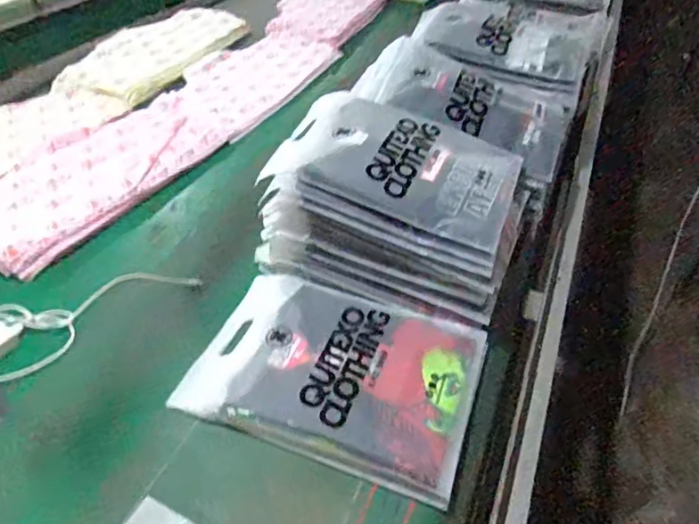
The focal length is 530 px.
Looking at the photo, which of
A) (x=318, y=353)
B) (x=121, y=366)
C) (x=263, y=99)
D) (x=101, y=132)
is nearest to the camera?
(x=318, y=353)

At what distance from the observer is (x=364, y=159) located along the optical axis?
756 mm

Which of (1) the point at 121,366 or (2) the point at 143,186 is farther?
(2) the point at 143,186

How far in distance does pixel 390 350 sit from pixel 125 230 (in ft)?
1.755

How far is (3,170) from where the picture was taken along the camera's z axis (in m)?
1.041

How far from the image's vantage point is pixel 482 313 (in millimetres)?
740

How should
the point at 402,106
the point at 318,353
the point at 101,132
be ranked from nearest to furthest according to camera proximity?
the point at 318,353 → the point at 402,106 → the point at 101,132

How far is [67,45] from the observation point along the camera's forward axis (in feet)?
5.001

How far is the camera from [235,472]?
0.623m

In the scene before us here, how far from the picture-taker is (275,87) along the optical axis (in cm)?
131.5

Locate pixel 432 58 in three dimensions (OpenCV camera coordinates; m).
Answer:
(0.152, -0.369, 0.962)

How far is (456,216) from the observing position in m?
0.704

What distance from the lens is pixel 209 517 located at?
589 mm

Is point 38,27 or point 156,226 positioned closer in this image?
point 156,226

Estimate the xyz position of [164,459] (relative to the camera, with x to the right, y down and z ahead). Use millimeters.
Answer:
(-216, 231, 631)

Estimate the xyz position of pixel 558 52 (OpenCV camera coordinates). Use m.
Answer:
(0.398, -0.399, 1.001)

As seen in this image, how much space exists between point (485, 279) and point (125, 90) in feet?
3.321

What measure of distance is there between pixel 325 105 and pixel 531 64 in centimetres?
41.7

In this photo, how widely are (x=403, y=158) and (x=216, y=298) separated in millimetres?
362

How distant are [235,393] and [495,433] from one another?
1.085ft

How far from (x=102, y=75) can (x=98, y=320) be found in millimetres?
815

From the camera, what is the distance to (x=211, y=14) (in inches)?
63.96

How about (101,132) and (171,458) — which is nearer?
(171,458)
